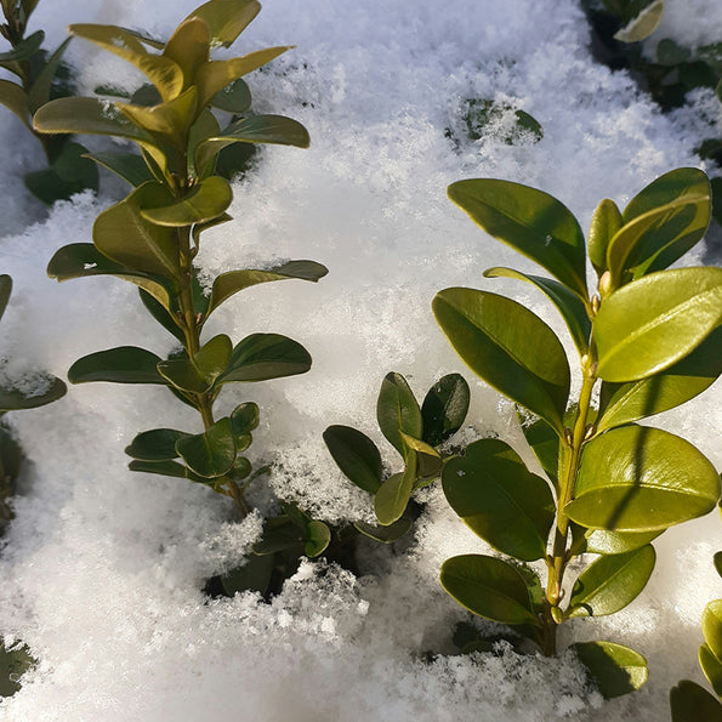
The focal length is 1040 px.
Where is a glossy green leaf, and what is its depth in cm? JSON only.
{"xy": [642, 482], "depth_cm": 18.2}
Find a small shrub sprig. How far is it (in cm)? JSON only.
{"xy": [578, 438], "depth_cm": 19.2}
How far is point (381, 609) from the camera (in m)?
0.246
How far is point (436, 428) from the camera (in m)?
0.239
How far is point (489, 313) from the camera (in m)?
0.188
